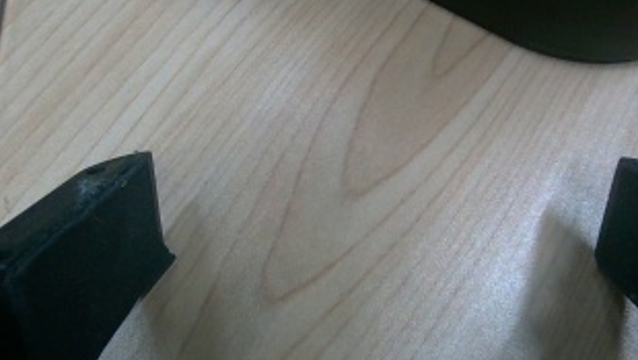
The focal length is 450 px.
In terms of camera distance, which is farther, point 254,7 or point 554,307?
point 254,7

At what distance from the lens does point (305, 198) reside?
101 mm

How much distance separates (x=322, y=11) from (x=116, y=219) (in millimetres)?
78

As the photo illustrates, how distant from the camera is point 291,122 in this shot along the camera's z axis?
4.26 inches

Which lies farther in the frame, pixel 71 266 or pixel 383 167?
pixel 383 167

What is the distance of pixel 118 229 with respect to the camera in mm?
74

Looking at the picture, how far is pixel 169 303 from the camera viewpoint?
0.307 ft

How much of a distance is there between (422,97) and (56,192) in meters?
0.080

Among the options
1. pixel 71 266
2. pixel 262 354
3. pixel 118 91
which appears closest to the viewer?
pixel 71 266

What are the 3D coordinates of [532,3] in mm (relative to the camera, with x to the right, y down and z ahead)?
(50, -42, 100)

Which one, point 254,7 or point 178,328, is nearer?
point 178,328

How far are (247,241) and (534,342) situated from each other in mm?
62

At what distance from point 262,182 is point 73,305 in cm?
4.6

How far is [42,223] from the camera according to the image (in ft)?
0.208

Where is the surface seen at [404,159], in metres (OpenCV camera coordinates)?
(0.020, -0.005, 0.103)

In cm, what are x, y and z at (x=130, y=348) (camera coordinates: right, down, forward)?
(-3.7, 3.3, 9.1)

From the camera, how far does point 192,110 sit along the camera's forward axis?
0.110 metres

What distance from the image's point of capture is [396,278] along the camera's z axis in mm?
94

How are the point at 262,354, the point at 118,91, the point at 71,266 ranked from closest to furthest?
the point at 71,266 < the point at 262,354 < the point at 118,91

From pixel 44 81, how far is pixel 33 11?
0.025 metres

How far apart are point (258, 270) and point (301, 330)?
0.015 meters

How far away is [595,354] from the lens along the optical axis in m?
0.087

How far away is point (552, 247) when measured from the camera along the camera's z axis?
0.095m
